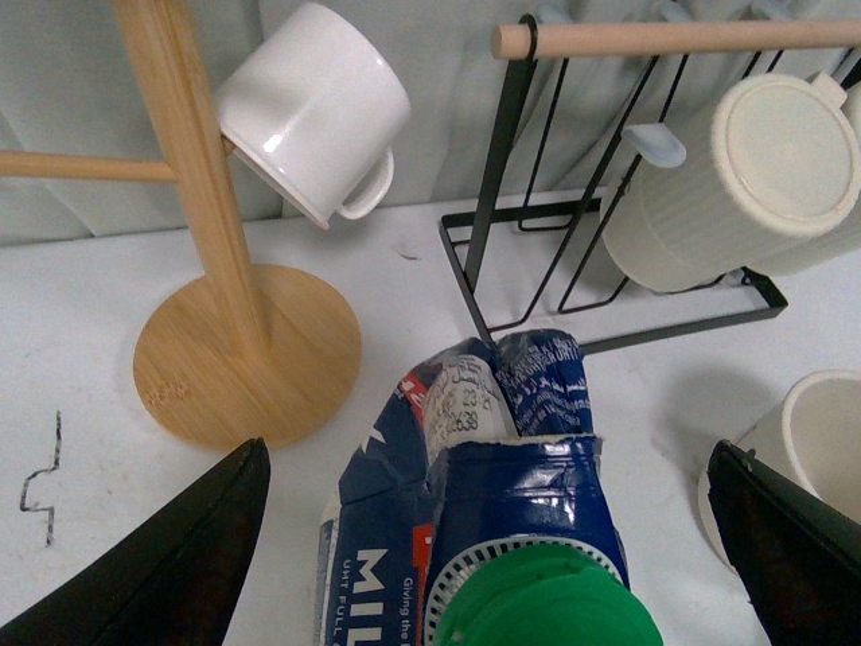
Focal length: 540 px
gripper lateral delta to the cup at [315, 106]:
0.053 m left
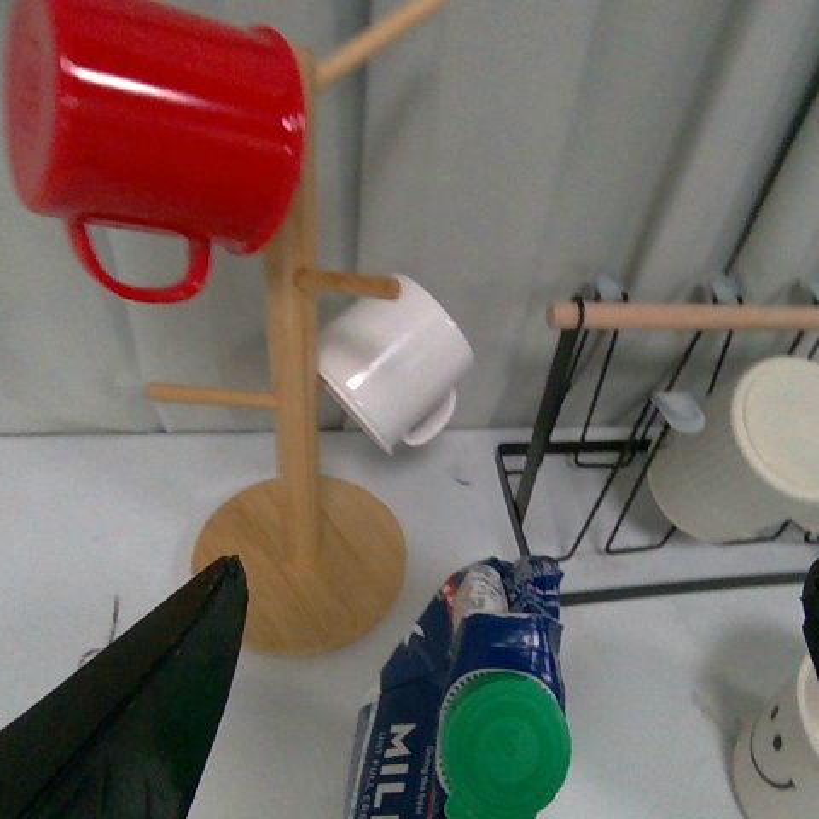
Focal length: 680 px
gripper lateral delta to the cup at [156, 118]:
0.090 m left
